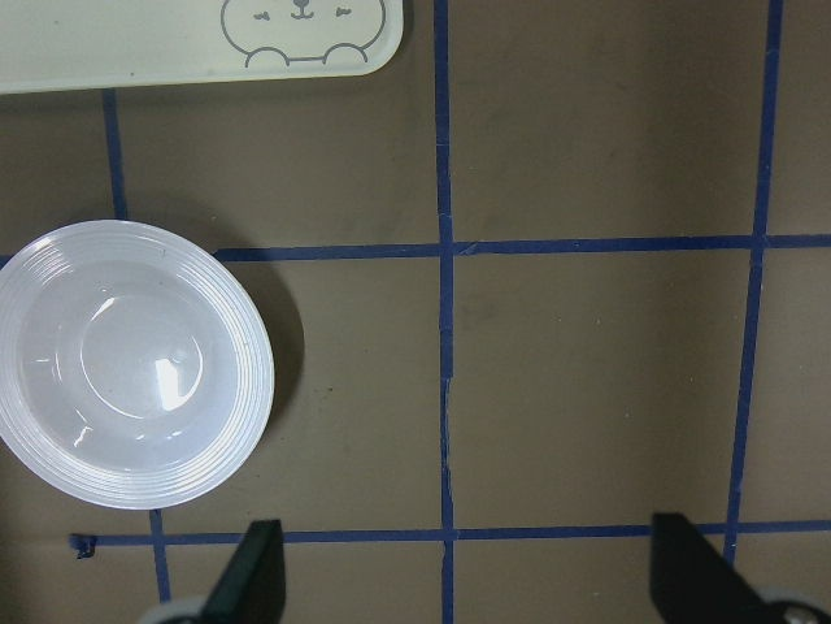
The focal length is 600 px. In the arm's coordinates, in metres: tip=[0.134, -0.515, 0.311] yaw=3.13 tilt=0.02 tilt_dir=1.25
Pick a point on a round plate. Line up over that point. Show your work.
Round plate: pixel (129, 380)
Where the gripper would land: (437, 331)
Offset right in the picture ~ -0.245 m
Offset up in the picture ~ -0.034 m
Picture right, in the arm's axes = (cos(yaw), sin(yaw)) = (cos(3.13), sin(3.13)) = (-1.000, 0.012)
Picture up, in the arm's axes = (-sin(yaw), cos(yaw)) = (-0.012, -1.000)
Move = offset right * picture right + offset up * picture up = -0.245 * (-1.000, 0.012) + (-0.034) * (-0.012, -1.000) = (0.245, 0.031) m
Goal = tip + move = (0.134, -0.515) + (0.245, 0.031) = (0.379, -0.484) m
Length of the move = sqrt(0.245**2 + 0.031**2) = 0.247 m
Lined up already (within 0.02 m)? 0.247 >= 0.02, so no
